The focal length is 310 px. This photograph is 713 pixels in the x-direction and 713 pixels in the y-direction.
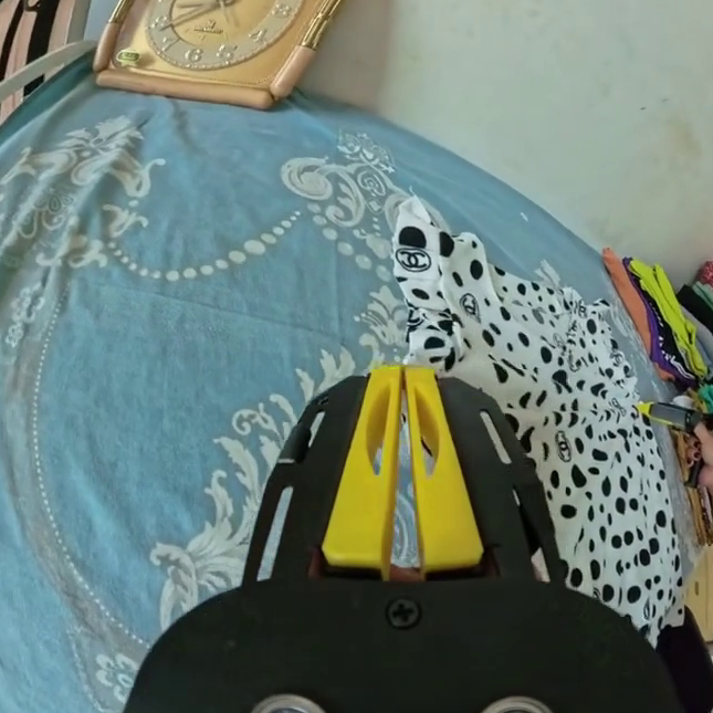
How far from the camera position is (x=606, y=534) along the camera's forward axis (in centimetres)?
27.0

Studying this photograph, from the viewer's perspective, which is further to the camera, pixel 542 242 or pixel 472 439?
pixel 542 242

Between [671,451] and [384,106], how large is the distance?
3.426ft

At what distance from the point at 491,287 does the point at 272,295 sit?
27.4cm

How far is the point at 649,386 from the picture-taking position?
0.550 meters

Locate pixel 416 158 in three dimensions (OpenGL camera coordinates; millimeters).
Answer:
(102, 382, -522)

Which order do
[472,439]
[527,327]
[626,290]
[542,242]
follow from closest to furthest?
[472,439] < [527,327] < [542,242] < [626,290]

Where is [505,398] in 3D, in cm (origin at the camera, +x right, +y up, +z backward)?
(16.0, -4.4, -30.6)

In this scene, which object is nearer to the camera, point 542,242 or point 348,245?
point 348,245

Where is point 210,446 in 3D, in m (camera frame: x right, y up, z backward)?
(-0.100, -0.058, -0.193)

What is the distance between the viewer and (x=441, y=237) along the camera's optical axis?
0.333 m

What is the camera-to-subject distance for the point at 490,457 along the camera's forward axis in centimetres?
7.8

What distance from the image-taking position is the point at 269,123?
1.340 feet

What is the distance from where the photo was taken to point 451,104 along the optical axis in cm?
53.3

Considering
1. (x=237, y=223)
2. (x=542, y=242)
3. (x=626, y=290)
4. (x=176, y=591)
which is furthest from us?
(x=626, y=290)

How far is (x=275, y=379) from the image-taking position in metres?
0.234

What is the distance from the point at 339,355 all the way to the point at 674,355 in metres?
0.964

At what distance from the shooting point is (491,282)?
37.8cm

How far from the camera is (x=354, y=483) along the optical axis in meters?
0.076

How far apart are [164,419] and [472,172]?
2.377 ft

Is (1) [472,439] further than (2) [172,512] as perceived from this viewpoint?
No

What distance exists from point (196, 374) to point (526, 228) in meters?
0.679

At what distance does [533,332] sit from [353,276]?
275mm
